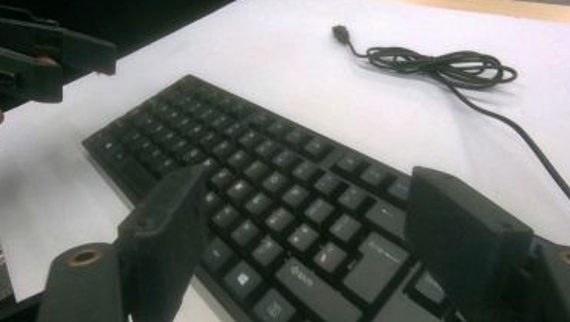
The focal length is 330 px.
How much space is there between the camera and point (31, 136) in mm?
352

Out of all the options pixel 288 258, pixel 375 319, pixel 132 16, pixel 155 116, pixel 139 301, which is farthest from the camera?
pixel 132 16

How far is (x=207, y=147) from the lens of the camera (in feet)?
0.83

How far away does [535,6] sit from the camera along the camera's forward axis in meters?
0.39

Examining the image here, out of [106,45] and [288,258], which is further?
[106,45]

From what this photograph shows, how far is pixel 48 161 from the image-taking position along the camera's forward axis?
0.31m

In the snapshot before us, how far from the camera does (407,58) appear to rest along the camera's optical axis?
0.32m

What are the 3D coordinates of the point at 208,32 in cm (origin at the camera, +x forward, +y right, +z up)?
(47.7, -11.0, 18.5)

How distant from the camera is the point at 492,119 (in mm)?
254

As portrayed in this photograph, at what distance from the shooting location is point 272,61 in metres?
0.38

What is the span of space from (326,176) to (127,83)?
0.31 meters

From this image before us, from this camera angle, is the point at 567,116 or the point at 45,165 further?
the point at 45,165

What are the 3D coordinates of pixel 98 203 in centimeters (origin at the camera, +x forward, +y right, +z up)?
(26.0, -14.9, -3.4)

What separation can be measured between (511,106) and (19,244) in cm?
39.2

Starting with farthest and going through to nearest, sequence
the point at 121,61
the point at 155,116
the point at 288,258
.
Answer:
the point at 121,61 → the point at 155,116 → the point at 288,258

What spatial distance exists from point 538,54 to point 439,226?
0.31m

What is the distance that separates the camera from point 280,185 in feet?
0.70

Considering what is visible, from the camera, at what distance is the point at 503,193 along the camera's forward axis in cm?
20.6

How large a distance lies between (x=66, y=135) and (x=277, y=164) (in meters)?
0.26

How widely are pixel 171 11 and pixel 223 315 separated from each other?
1.654ft

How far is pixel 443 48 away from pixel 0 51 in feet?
1.19

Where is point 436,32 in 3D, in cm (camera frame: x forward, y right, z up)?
(36.6, 16.4, 14.0)

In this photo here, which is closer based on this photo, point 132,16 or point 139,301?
point 139,301
